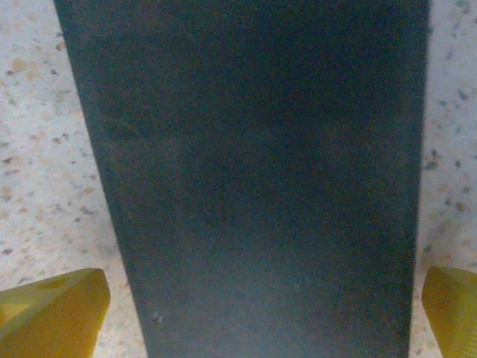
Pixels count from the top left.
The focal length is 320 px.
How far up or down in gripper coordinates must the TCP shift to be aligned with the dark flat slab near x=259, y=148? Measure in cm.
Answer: Up by 3.8 centimetres.
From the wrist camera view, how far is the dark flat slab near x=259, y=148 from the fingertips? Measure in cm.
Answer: 4.0 centimetres.
